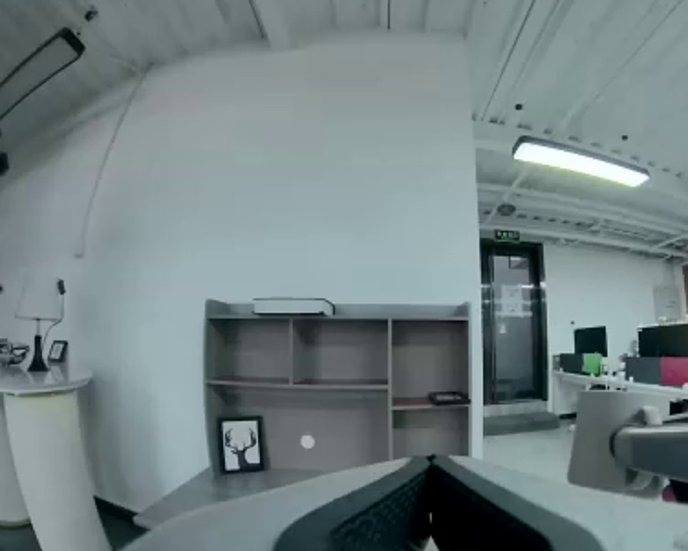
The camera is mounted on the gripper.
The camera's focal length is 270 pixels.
1. Ranking the spot at pixel x=408, y=367 and the spot at pixel x=502, y=270 by distance from the camera, which comes out farther? Tell me briefly.
The spot at pixel x=502, y=270, I'd say.
2. Is distance camera to the spot at pixel x=222, y=330 smaller than 60 cm? Return a boolean.
false
3. how far the shelf at pixel x=339, y=383 from the spot at pixel x=233, y=140
Tell me briefly.
117.3 cm or so.
